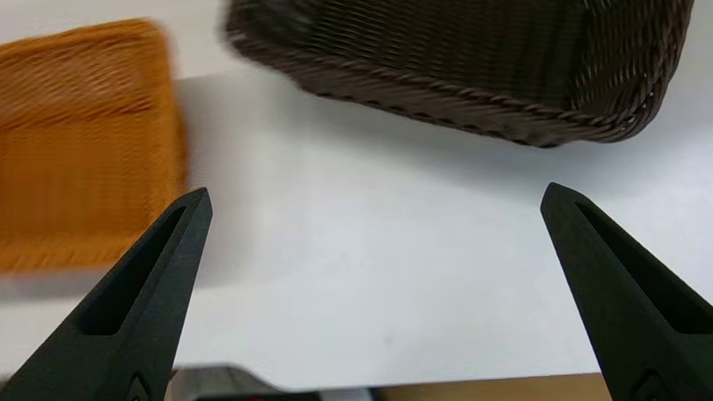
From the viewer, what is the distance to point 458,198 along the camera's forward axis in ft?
1.223

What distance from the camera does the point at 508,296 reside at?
1.154 feet

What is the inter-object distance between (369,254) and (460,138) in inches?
5.12

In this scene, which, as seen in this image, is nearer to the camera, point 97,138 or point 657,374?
point 657,374

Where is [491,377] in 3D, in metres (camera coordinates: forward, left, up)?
(0.332, -0.103, -0.135)

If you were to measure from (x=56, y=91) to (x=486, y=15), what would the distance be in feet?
1.320

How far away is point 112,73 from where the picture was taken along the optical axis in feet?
1.118

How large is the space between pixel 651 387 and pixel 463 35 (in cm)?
38.7

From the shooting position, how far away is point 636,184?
0.388 meters

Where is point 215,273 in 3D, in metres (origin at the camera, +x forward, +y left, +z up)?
(0.338, 0.114, -0.059)

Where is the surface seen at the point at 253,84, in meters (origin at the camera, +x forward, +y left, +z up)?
(0.389, 0.093, 0.104)

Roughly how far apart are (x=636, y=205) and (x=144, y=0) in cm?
49.6

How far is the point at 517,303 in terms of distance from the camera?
35.0 cm

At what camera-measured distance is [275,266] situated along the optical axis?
13.59 inches

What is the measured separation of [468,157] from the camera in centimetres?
38.5

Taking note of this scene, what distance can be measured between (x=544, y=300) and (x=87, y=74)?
0.418 metres

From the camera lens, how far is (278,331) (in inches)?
13.03

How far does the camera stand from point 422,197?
37.1 cm

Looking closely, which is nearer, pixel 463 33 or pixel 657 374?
pixel 657 374

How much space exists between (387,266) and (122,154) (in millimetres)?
253
